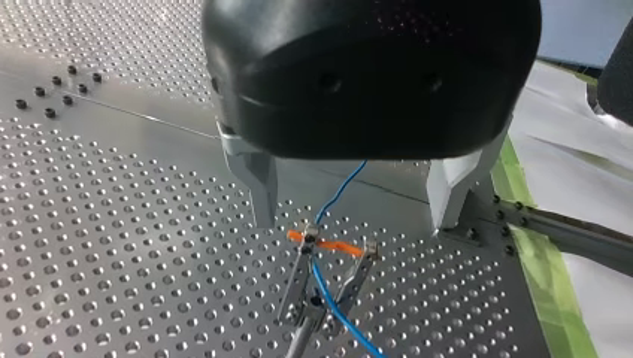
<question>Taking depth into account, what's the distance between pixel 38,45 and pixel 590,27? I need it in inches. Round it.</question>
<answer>49</answer>
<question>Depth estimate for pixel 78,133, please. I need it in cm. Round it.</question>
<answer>45</answer>
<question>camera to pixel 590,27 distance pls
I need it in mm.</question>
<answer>1189</answer>
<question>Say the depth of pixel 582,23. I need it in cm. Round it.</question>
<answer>120</answer>
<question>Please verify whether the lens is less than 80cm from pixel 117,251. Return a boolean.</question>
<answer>True</answer>
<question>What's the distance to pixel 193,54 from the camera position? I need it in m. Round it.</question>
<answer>0.65</answer>
